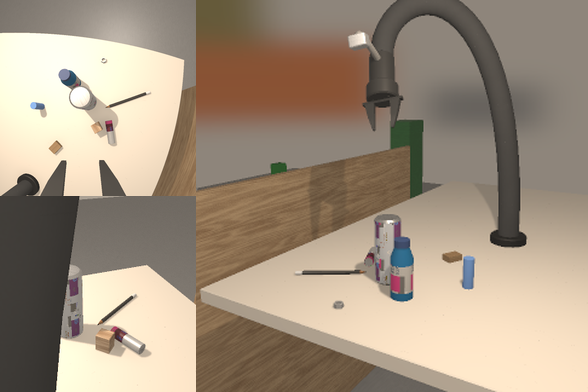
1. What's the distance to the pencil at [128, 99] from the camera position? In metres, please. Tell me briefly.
0.441m.
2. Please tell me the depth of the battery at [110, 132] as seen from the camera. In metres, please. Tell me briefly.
I'd estimate 0.422m.
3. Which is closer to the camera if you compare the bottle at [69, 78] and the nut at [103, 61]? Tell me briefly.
The bottle is closer.
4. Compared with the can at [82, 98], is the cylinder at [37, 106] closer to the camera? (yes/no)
No
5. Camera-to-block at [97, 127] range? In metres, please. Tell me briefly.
0.414m or so.
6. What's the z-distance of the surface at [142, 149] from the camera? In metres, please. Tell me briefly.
Maybe 0.429m.
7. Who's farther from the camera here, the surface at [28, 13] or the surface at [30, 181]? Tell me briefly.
the surface at [28, 13]
